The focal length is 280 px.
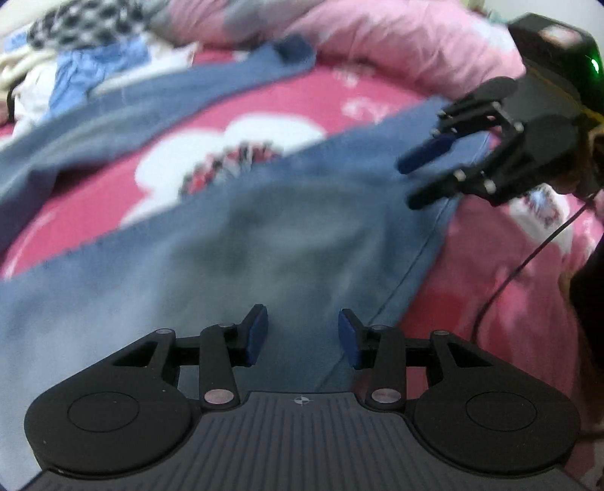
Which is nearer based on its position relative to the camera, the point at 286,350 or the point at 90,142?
the point at 286,350

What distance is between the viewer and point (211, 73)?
0.351m

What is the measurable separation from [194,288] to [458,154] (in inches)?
13.45

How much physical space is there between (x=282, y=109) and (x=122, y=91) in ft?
0.752

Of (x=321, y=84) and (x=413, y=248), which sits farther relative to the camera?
(x=321, y=84)

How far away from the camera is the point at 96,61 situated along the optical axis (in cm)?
30.5

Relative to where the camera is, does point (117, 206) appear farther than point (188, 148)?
No

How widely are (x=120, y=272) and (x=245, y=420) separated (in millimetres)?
141

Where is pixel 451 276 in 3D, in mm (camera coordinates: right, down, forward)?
(122, 23, 209)

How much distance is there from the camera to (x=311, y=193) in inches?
8.42

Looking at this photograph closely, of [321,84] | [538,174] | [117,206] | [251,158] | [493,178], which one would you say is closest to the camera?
[538,174]

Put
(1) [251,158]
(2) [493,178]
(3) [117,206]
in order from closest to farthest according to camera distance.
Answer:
(2) [493,178], (3) [117,206], (1) [251,158]

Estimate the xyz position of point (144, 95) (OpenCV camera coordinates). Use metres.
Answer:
(-0.209, -0.200, 0.289)

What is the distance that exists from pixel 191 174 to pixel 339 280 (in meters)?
0.159

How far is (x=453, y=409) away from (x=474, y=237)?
0.778 ft

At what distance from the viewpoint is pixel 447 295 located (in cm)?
19.9

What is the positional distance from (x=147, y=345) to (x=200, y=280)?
0.077m

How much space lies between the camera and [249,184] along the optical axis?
0.208 metres

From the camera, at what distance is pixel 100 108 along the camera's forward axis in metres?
0.259

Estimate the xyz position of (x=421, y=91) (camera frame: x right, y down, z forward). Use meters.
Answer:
(0.224, -0.296, 0.443)

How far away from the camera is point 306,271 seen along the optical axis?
0.581 ft

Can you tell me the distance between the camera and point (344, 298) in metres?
0.167

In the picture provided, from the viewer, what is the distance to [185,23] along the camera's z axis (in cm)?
42.9
